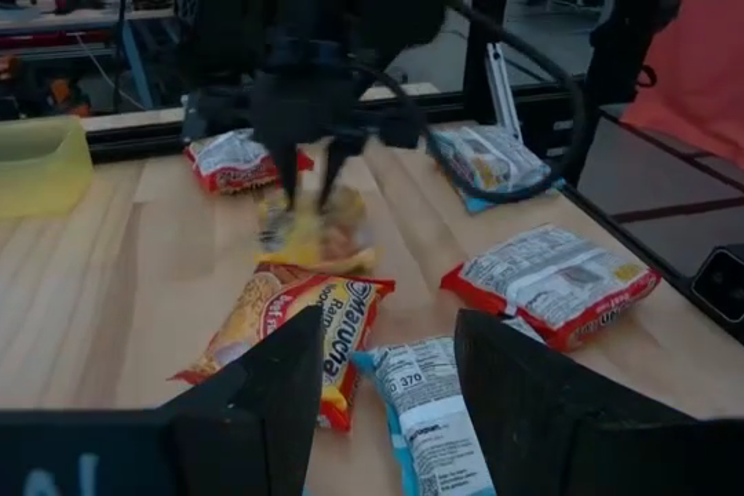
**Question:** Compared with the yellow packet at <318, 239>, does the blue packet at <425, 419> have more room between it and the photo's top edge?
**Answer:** yes

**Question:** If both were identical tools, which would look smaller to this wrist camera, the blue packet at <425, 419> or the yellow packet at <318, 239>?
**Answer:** the yellow packet

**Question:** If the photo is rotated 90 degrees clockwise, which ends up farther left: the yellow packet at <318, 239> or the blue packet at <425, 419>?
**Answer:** the blue packet

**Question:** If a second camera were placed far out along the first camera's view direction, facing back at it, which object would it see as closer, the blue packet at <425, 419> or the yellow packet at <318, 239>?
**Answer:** the yellow packet

